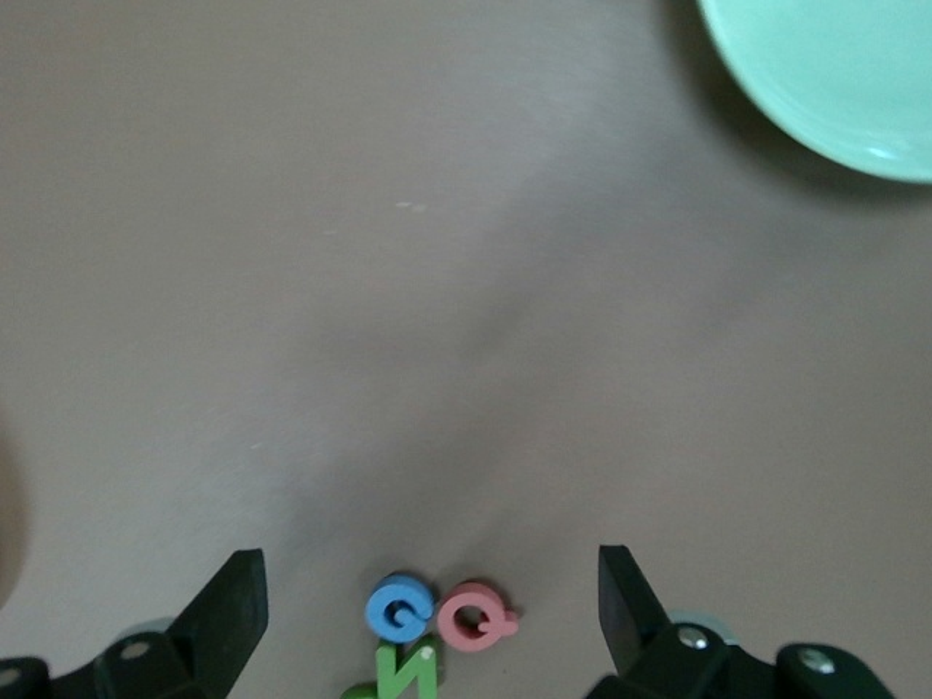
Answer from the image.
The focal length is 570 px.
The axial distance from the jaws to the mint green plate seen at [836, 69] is 81 mm.
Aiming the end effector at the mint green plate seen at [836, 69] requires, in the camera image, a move up.
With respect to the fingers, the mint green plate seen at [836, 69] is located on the right.
